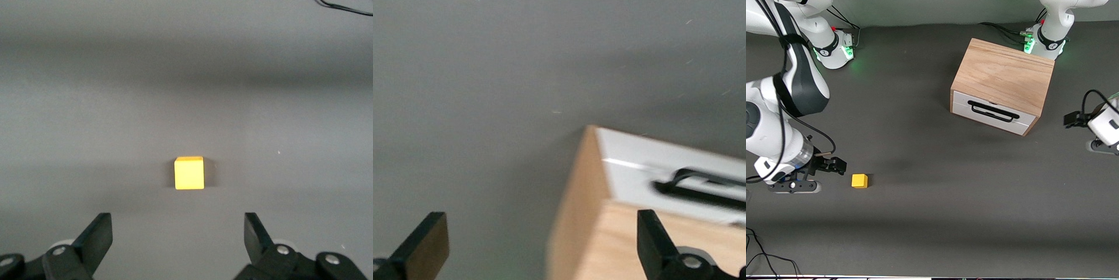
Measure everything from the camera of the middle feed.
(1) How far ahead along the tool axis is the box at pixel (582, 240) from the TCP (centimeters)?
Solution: 20.6 centimeters
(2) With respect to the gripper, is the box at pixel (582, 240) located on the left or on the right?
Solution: right
